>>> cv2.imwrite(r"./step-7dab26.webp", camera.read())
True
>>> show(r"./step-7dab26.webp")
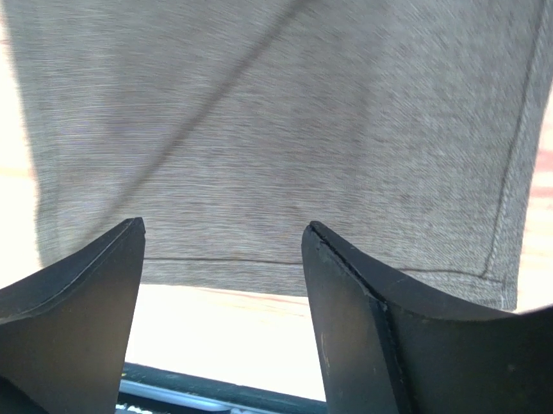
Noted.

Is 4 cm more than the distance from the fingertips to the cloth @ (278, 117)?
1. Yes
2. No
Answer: 2
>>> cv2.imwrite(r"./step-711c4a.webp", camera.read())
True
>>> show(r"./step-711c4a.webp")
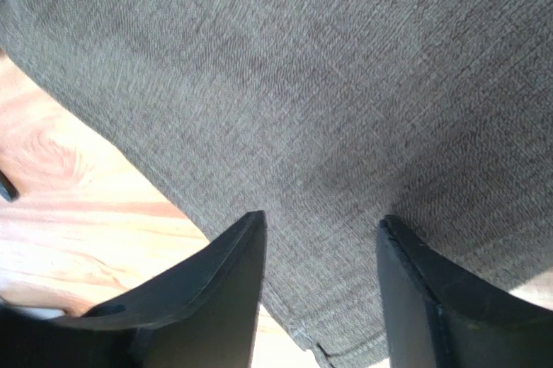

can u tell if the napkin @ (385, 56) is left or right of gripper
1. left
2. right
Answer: 2
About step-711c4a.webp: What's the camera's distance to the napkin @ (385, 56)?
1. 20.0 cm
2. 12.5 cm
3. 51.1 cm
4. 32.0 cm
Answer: 2
